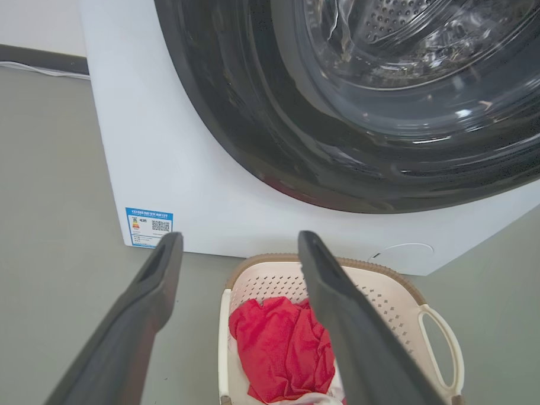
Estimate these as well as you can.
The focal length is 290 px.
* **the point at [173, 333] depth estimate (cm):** 42
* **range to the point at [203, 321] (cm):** 44
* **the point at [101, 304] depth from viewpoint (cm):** 42
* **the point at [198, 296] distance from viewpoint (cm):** 46
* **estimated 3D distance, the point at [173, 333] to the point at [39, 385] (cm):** 18
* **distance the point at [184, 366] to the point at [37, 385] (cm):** 19
